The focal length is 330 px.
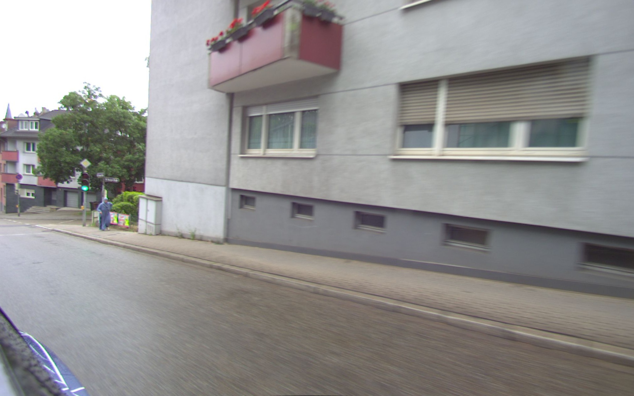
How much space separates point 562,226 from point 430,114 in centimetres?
274

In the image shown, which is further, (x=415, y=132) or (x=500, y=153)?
(x=415, y=132)

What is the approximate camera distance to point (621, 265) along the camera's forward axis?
4.42 m

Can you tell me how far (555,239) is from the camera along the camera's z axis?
15.8ft

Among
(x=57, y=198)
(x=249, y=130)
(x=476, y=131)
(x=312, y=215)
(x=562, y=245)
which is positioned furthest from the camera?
(x=57, y=198)

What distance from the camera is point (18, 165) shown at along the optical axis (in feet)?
133

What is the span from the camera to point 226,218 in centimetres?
1012

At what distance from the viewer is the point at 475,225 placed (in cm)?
568

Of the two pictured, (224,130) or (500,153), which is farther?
(224,130)

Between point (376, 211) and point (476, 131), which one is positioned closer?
point (476, 131)

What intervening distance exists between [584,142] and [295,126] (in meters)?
5.89

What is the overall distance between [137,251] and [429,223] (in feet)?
27.8

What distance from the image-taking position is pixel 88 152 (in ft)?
117

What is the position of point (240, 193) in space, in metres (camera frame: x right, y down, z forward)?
(-2.12, -0.10, 9.76)

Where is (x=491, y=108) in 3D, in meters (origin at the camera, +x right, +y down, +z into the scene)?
(2.97, -1.42, 5.44)

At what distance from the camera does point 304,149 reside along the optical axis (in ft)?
27.0

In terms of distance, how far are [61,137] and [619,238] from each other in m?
36.8

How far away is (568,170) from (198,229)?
9.96 meters

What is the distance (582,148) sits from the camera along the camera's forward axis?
185 inches

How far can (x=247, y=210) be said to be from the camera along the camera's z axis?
961 centimetres

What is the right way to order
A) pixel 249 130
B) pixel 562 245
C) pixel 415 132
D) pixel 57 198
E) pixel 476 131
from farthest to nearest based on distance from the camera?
pixel 57 198 → pixel 249 130 → pixel 415 132 → pixel 476 131 → pixel 562 245

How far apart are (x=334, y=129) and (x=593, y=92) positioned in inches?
173

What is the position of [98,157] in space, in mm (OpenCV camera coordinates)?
(-19709, -3491, 30363)
